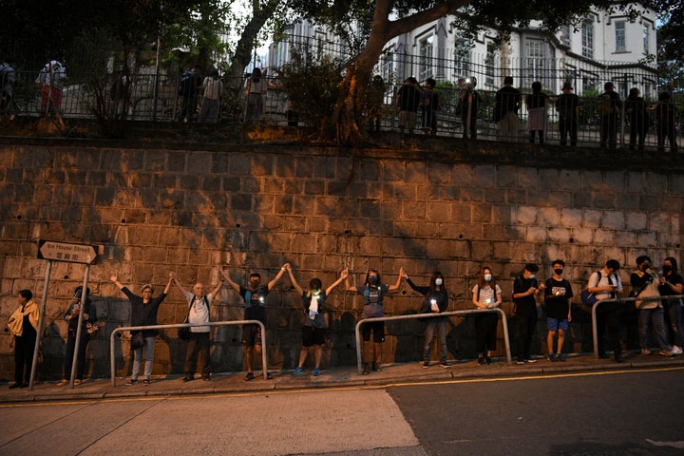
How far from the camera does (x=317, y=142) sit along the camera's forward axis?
37.9 ft

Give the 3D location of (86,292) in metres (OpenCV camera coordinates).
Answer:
(-4.59, 1.16, 10.20)

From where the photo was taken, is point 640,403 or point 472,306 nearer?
point 640,403

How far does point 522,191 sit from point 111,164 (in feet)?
27.6

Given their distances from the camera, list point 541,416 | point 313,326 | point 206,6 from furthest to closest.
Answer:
point 206,6 > point 313,326 > point 541,416

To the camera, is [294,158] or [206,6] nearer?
[294,158]

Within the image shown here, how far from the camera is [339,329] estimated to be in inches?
436

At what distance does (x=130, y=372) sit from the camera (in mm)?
11062

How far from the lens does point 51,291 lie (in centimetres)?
1134

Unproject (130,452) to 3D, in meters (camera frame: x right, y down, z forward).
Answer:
(-2.22, 2.36, 5.94)

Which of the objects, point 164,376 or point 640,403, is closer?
point 640,403

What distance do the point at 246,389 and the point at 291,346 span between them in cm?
189

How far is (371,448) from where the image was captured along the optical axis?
18.8ft

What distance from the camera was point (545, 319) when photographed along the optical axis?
11.2 m

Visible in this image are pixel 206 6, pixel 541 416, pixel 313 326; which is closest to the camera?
pixel 541 416

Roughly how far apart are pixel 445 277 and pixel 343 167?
9.86 feet

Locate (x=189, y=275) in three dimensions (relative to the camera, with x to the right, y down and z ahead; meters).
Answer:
(-3.01, 0.95, 11.20)

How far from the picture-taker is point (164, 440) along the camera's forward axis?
6301mm

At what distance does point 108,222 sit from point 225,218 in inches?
93.8

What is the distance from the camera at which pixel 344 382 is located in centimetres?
943

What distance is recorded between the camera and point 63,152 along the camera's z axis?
11.7 meters

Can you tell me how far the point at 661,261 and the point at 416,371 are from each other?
576cm

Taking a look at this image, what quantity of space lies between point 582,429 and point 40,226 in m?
10.5
